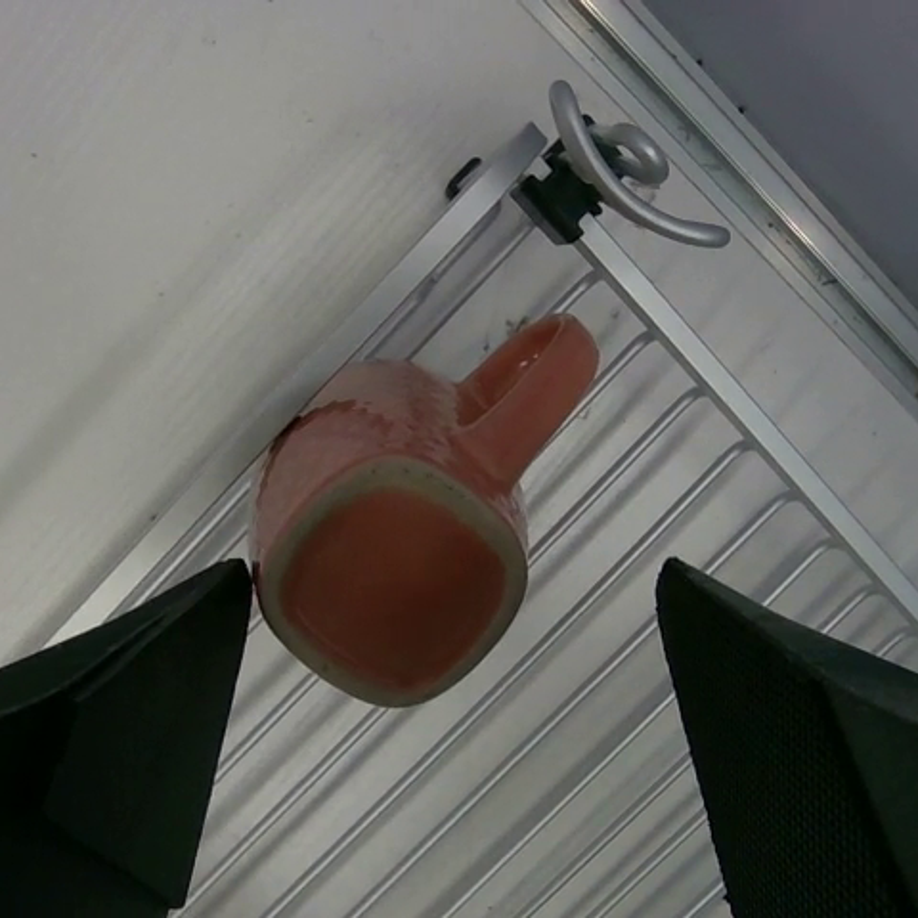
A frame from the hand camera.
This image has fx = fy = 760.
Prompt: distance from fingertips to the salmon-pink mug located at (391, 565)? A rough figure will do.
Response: The salmon-pink mug located at (391, 565) is 2 cm away.

